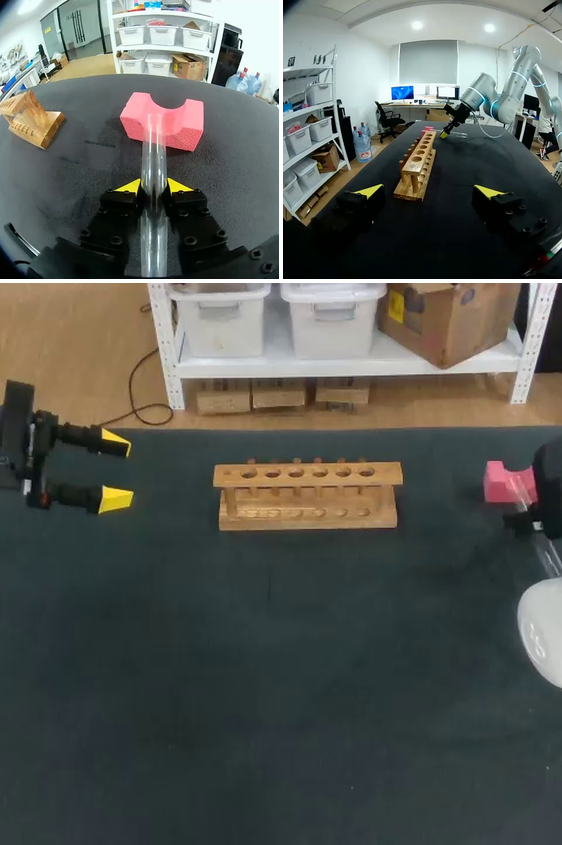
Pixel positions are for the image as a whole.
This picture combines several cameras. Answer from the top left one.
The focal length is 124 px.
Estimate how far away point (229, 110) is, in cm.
18.5
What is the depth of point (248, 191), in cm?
10.6
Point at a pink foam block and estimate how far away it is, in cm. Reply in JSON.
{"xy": [183, 125], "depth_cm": 11.0}
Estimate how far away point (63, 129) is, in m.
0.152
